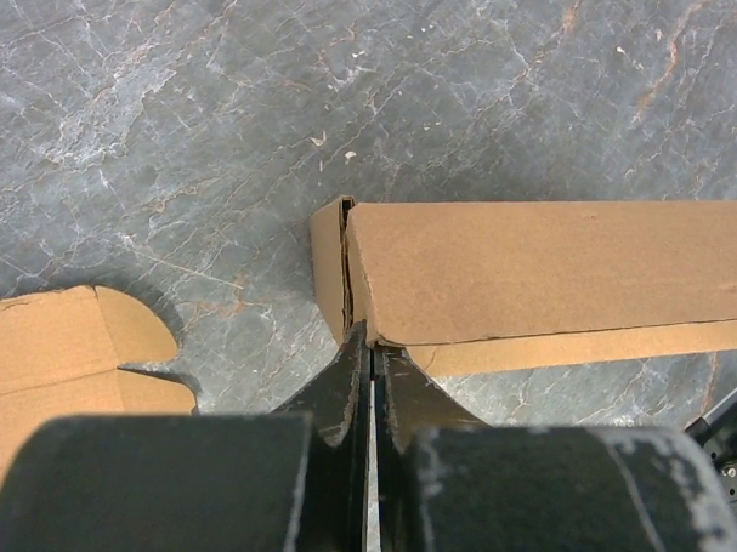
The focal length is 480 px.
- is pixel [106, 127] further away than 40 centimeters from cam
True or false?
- false
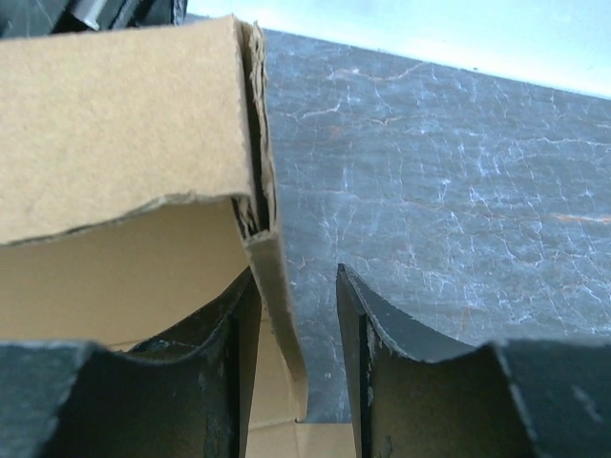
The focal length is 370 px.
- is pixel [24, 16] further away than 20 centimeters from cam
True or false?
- false
